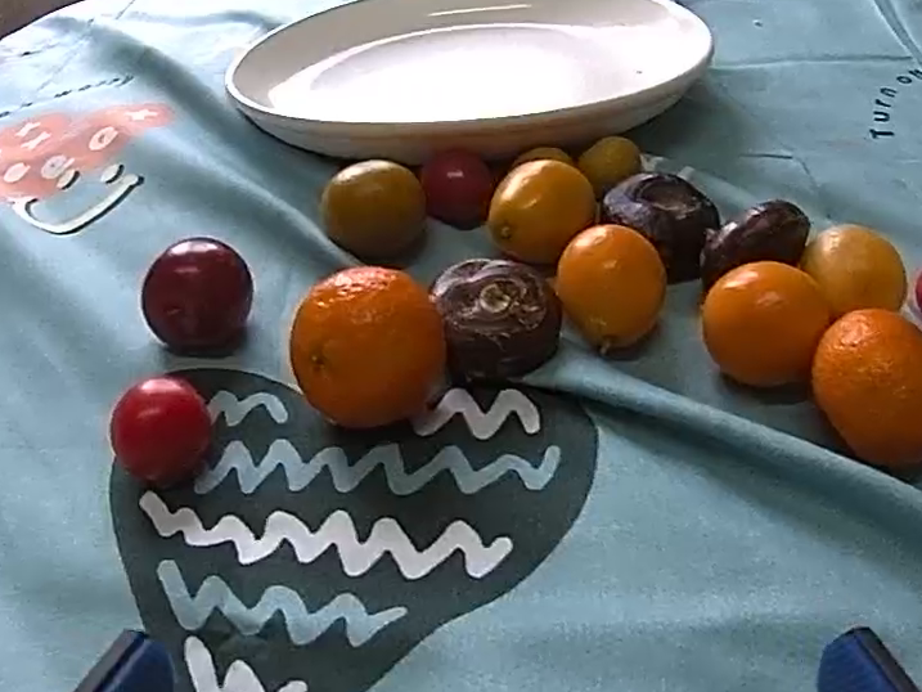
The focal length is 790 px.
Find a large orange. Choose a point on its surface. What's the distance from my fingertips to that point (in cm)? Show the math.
Where the fingertips would meet: pixel (492, 613), depth ~ 13.1 cm
Large orange: pixel (368, 327), depth ~ 21.1 cm
Forward = object depth - fingertip depth = 21.1 - 13.1 = 8.0 cm
Right of the fingertips ~ -3.4 cm
Down from the fingertips ~ -5.7 cm
Total distance = sqrt(forward**2 + right**2 + down**2) = sqrt(8.0**2 + (-3.4)**2 + (-5.7)**2) = 10.4 cm
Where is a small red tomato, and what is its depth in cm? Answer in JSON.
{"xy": [161, 425], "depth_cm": 21.1}
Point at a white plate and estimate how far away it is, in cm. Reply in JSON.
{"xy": [468, 64], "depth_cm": 42.3}
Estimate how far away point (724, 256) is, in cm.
24.0
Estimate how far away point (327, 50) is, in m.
0.44
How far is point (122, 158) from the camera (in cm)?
36.7
